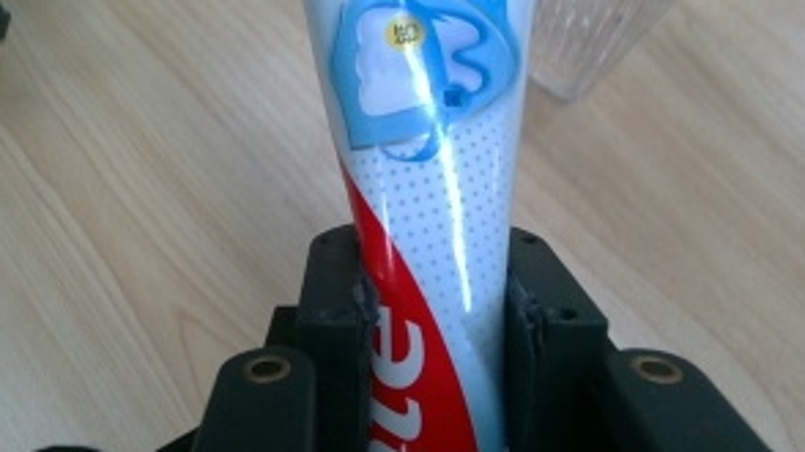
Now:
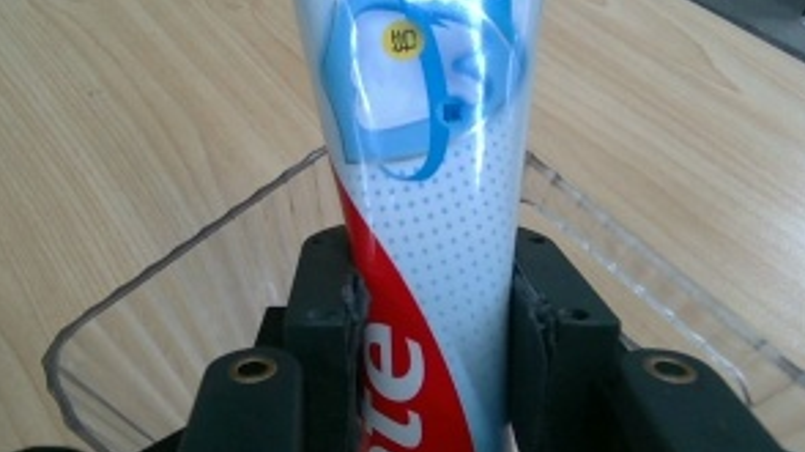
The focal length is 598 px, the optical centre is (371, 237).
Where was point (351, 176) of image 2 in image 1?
moved
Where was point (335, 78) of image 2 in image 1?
moved
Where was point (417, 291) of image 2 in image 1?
moved
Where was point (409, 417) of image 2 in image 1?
moved
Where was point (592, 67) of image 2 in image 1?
out of view
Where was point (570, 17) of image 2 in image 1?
out of view
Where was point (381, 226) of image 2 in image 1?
moved
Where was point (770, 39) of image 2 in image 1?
out of view
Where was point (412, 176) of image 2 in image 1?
moved
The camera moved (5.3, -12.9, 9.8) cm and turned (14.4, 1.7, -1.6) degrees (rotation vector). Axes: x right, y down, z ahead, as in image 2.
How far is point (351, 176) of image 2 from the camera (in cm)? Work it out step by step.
Match in image 1: it moved, so can't triangulate
Estimated depth ≈ 7.6 cm
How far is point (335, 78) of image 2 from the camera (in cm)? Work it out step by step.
Match in image 1: it moved, so can't triangulate
Estimated depth ≈ 7.4 cm
